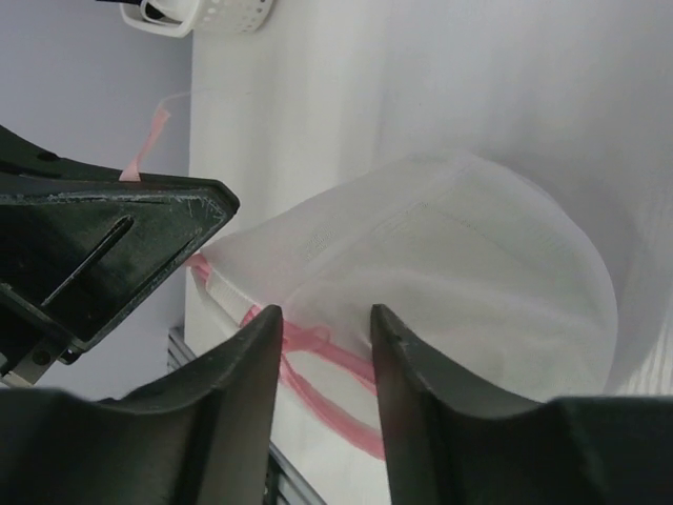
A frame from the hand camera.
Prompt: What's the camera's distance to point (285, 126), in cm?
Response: Looks like 42.1 centimetres.

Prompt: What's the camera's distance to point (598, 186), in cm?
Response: Looks like 20.1 centimetres.

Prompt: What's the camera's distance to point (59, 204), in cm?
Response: Looks like 14.3 centimetres.

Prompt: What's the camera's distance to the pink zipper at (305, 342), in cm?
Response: Looks like 13.9 centimetres.

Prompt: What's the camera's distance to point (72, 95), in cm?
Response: Looks like 59.7 centimetres.

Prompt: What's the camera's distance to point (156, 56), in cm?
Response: Looks like 64.7 centimetres.

